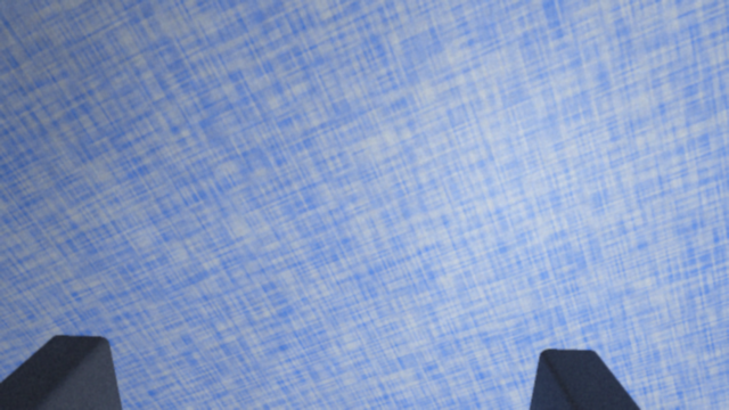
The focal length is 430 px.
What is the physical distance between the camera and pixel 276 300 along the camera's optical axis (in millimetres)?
160

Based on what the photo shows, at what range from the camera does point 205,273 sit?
0.513 feet

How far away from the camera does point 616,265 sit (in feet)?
0.501

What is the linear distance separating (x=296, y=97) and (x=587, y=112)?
91 mm

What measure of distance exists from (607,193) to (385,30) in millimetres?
90

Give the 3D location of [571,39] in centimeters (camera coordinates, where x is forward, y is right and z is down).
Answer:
(12.6, 6.1, -4.9)

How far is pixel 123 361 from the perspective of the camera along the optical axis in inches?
6.75

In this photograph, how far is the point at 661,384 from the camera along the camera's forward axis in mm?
171

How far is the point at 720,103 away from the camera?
0.132 m

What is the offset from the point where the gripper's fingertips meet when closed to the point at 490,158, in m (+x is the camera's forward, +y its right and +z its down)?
(0.059, 0.048, -0.049)

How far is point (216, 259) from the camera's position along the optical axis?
15.4 centimetres

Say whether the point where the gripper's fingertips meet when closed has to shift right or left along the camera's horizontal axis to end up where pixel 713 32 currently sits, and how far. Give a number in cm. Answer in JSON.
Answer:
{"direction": "right", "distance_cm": 10.9}

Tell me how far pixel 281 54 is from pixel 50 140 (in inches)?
3.22

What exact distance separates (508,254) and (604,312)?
0.045 metres

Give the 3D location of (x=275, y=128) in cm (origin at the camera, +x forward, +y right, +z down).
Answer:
(13.7, -2.9, -2.5)

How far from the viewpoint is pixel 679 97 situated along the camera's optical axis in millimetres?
132

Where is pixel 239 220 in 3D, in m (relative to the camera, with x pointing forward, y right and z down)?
(0.149, -0.043, 0.005)

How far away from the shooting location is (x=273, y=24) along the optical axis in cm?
12.6

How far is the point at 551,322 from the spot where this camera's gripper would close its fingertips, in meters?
0.113

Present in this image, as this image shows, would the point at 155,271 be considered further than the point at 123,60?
Yes

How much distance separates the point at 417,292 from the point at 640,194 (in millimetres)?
82

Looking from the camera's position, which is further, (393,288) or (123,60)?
(393,288)

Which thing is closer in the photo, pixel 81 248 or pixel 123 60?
pixel 123 60

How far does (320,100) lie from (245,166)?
0.033 metres
